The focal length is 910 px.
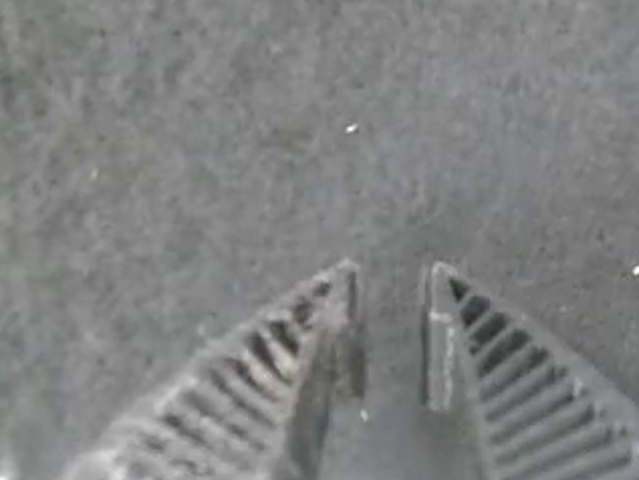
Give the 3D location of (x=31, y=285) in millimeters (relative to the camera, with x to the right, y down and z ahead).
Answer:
(-45, 7, 153)

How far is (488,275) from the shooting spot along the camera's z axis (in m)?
0.139

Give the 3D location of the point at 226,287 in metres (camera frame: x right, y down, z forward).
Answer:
(-0.015, 0.008, 0.153)

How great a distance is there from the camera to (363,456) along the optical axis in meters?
0.144

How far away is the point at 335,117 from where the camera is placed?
5.92 inches

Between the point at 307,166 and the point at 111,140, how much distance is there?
0.108ft

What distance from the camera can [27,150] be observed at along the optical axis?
6.27 inches

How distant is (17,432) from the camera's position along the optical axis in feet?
0.494

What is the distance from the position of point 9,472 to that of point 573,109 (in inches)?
4.07

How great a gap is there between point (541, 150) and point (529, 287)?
0.076ft

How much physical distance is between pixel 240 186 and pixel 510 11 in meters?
0.053

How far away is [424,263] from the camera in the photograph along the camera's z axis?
142 mm

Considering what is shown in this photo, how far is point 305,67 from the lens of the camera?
15.1cm

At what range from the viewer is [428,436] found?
142 mm

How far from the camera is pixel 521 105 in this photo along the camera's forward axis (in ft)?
0.475

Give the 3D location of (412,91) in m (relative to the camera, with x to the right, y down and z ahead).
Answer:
(0.015, -0.024, 0.148)

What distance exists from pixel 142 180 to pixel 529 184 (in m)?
0.064
